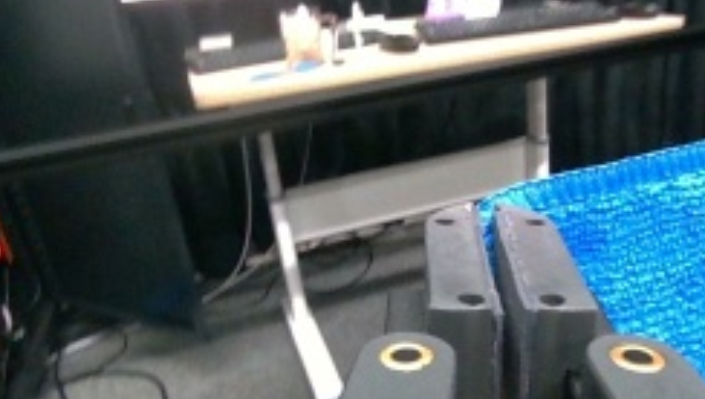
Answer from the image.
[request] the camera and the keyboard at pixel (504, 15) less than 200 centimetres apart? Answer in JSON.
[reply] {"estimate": true}
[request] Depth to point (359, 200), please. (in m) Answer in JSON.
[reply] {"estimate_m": 1.663}
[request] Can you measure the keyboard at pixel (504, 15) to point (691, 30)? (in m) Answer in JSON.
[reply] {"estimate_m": 0.405}
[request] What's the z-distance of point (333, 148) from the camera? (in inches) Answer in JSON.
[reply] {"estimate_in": 78.0}
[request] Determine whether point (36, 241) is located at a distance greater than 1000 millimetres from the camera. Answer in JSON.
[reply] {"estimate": true}
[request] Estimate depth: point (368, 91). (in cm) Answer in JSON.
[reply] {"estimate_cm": 99.0}
